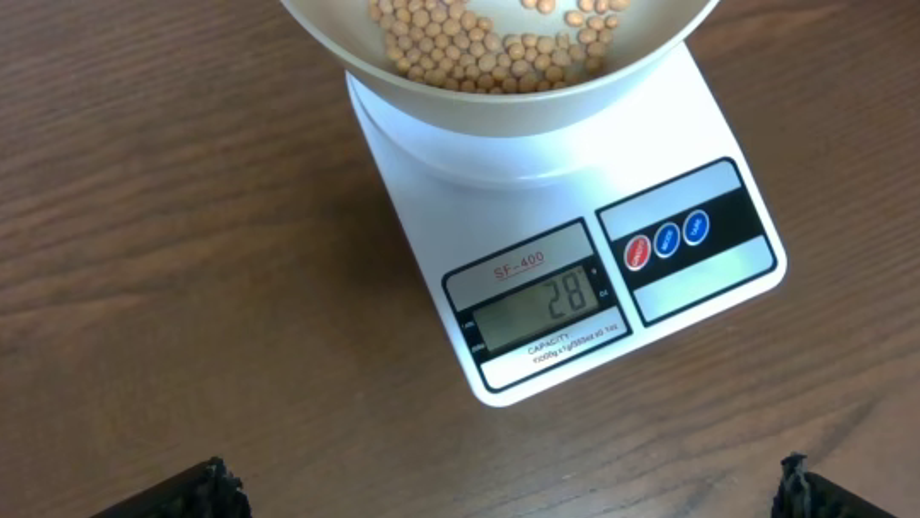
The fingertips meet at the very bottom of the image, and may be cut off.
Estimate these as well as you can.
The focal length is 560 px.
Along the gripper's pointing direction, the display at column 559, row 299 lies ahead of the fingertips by 6 inches.
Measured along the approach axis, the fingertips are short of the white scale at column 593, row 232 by 6 inches.
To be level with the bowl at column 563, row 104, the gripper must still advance 4 inches.
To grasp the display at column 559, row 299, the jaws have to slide right.
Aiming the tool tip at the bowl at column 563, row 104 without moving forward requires 1 inch right and 2 inches up.
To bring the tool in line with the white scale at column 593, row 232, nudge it right.
